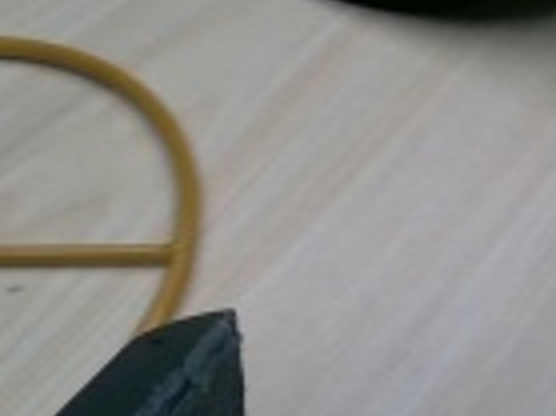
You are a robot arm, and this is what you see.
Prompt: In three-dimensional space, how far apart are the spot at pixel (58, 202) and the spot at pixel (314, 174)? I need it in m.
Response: 0.061

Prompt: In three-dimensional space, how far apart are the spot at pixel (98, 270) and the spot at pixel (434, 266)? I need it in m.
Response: 0.076

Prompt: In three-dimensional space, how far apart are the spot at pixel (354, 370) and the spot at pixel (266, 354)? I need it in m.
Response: 0.019

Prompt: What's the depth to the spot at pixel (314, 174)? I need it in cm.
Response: 21.7

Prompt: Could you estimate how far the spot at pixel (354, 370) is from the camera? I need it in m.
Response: 0.175

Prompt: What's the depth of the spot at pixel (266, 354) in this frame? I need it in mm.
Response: 182

